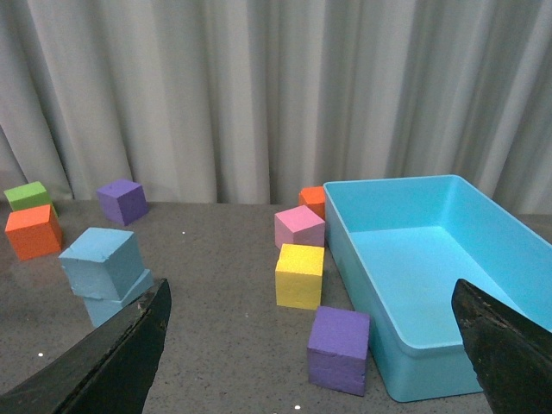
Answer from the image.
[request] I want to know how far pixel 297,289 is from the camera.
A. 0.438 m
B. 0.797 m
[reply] A
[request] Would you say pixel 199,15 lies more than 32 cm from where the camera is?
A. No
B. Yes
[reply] B
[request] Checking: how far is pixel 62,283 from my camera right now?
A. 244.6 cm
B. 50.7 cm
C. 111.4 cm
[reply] B
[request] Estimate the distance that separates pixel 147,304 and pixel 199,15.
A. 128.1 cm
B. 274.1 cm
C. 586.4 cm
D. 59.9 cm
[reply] D
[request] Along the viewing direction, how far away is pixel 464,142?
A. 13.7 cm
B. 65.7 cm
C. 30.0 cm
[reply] B
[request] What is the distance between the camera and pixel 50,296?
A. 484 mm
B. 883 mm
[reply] A
